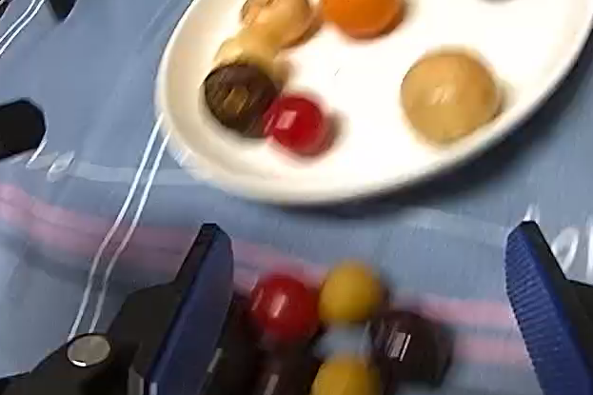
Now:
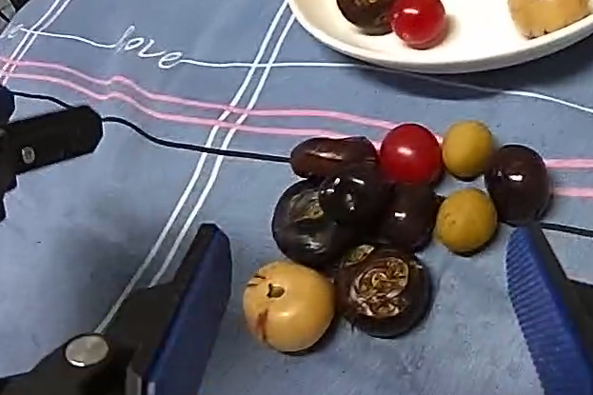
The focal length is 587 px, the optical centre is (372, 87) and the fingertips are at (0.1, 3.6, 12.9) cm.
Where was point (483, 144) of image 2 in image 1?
[366, 292]
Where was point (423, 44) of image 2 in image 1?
[304, 156]
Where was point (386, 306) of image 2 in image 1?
out of view
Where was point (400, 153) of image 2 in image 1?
[270, 308]
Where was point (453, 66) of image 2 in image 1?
[334, 193]
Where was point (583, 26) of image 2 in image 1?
[493, 129]
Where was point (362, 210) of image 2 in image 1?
[228, 379]
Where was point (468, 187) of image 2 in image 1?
[349, 351]
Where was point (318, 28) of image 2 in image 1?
[188, 142]
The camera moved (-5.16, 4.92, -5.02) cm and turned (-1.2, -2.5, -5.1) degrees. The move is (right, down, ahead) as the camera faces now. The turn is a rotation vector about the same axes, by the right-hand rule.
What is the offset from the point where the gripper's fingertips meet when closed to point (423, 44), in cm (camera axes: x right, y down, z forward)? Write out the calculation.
Match in image 1: (304, 156)
Lens distortion: small
Corrected for the turn = (304, 156) rotated by (1.2, 2.5, 5.1) degrees = (325, 138)
Shift in x = 325 - 423 = -98 px
Pixels from centre = 325 - 372 = -47 px
Depth = (focal length · move right - pixels from centre · move ahead) / shift = (587 · (-5.16) - (-47) · (-5.02)) / (-98) = (-3028.92 - 235.94) / (-98) = -3264.86 / (-98) = 33.3 cm
Right of the camera = (x - centre x) · depth / focal length = (423 - 372) · 33.3 / 587 = 2.9 cm
Down from the camera = (y - centre y) · depth / focal length = (44 - 87) · 33.3 / 587 = -2.4 cm
From the fingertips = (right, down, depth) - fingertips = (2.9, -2.4, 33.3) - (0.1, 3.6, 12.9) = (2.8, -6.0, 20.4) cm
Would closing now pinch that exact spot? no
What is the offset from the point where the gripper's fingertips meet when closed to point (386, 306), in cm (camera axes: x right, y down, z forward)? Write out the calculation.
Match in image 1: out of view, so can't triangulate
Estimated depth ≈ 22.9 cm
Right of the camera ≈ 0.5 cm
Down from the camera ≈ 9.0 cm
From the fingertips = (right, down, depth) - fingertips = (0.5, 9.0, 22.9) - (0.1, 3.6, 12.9) = (0.4, 5.4, 10.0) cm
Would closing now pinch that exact spot? no
